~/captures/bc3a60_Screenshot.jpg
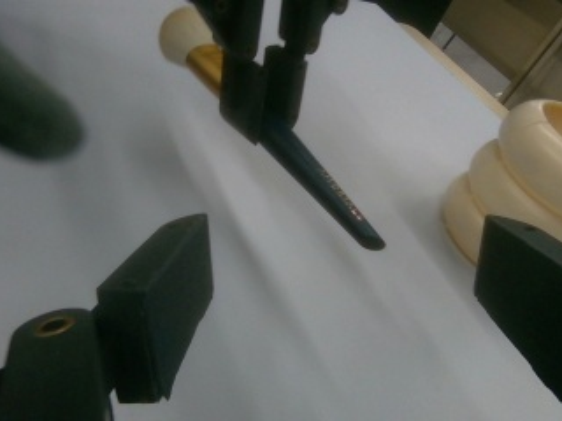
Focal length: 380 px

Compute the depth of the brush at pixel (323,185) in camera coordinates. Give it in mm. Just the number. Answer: 180
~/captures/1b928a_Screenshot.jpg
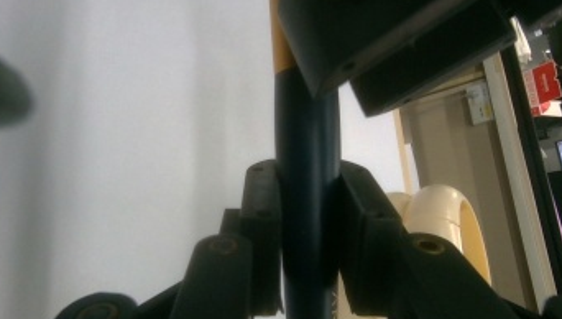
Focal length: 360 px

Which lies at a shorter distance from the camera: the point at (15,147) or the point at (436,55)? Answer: point at (436,55)
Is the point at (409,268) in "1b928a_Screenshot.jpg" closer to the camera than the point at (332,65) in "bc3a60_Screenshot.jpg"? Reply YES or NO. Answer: YES.
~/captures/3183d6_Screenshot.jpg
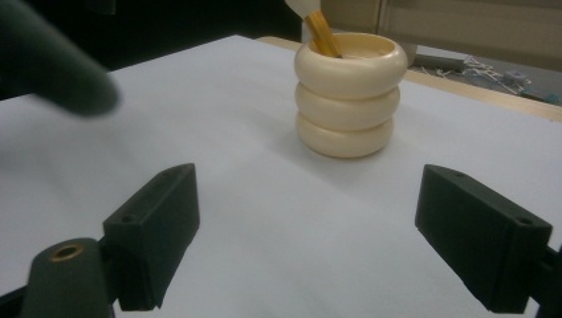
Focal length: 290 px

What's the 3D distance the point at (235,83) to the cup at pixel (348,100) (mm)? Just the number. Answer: 253
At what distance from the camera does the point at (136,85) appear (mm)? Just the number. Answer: 468
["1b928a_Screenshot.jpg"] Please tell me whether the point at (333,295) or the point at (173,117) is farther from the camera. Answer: point at (173,117)
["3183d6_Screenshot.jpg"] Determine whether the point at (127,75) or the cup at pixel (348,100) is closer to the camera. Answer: cup at pixel (348,100)
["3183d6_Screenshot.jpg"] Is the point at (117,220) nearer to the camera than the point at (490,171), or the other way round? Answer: point at (117,220)
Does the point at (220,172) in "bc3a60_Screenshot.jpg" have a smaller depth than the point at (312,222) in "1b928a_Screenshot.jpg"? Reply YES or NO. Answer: NO.
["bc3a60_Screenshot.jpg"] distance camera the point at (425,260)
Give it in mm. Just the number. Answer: 251
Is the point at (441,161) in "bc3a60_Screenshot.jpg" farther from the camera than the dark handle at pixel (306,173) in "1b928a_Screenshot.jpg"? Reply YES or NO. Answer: YES.
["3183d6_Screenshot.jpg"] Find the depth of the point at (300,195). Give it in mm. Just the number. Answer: 255
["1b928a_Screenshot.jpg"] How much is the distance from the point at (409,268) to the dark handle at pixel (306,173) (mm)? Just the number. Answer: 32
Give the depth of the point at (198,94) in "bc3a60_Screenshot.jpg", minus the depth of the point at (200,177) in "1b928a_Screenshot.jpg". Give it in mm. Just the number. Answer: 98
